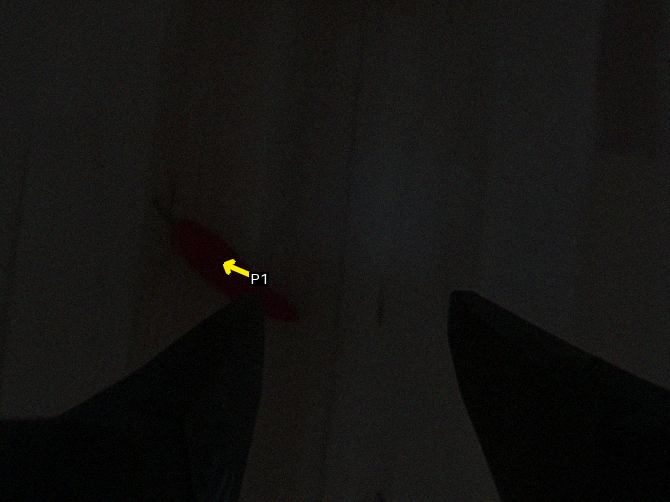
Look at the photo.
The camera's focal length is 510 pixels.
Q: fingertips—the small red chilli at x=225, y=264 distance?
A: around 94 mm
